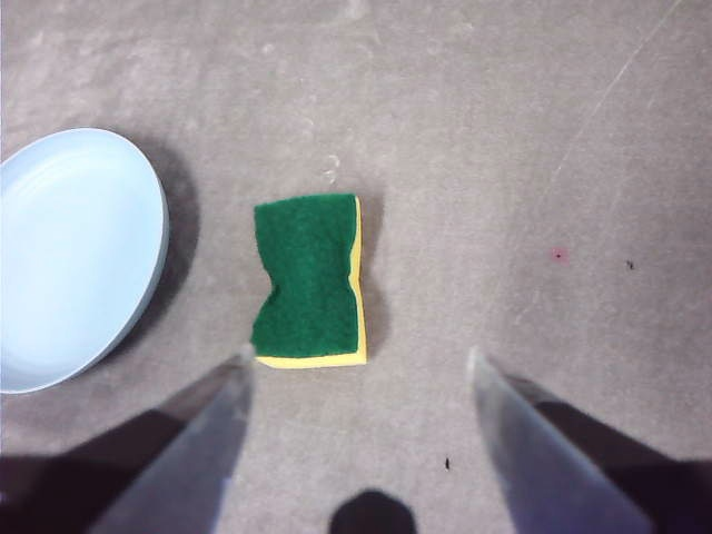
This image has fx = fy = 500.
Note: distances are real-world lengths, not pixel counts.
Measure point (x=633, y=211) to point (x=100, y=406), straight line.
36.1cm.

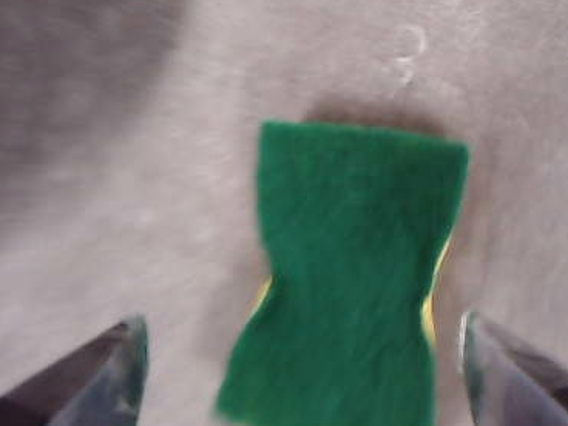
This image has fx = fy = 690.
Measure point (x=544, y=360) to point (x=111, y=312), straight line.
18.4cm.

